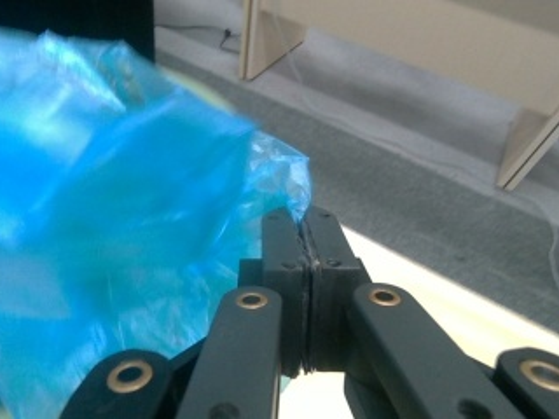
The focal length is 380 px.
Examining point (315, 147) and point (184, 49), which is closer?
point (315, 147)

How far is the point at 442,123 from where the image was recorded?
177.8 centimetres

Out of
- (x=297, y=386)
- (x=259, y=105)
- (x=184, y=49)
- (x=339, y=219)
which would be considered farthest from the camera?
(x=184, y=49)

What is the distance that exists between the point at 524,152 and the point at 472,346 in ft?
4.310

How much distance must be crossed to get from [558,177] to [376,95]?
83.5cm

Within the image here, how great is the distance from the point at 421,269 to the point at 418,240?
94.5cm

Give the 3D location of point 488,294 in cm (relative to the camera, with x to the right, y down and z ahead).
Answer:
(64.7, 26.4, 121.0)

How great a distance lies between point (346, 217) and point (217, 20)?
1.435 meters

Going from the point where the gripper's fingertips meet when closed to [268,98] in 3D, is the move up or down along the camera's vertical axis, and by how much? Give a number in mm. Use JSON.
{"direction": "up", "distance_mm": 502}

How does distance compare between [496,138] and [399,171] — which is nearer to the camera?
[399,171]

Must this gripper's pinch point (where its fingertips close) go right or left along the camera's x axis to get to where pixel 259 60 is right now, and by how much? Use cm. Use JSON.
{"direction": "left", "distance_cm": 9.7}

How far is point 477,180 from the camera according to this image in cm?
154.4

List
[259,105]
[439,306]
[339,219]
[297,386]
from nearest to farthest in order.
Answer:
[297,386] → [439,306] → [339,219] → [259,105]

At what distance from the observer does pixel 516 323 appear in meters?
0.391

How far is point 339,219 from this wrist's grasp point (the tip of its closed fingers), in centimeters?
122.2

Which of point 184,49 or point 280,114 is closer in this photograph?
point 280,114

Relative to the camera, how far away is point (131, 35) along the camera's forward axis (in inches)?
59.25

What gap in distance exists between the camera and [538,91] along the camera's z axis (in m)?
1.284

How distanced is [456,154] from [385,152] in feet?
1.059

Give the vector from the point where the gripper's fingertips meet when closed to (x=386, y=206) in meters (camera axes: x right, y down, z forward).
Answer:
(0.380, -0.016, 1.272)

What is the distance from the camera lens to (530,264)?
1.308m

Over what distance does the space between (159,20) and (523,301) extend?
6.823 feet

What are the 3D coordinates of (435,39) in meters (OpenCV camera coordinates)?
(0.537, -0.587, 1.332)

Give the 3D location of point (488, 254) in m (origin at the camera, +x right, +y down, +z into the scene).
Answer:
(0.700, 0.150, 1.311)

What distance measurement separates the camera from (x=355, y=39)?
147.1 centimetres

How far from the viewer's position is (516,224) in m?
1.417

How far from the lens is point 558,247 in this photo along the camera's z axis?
1.373 m
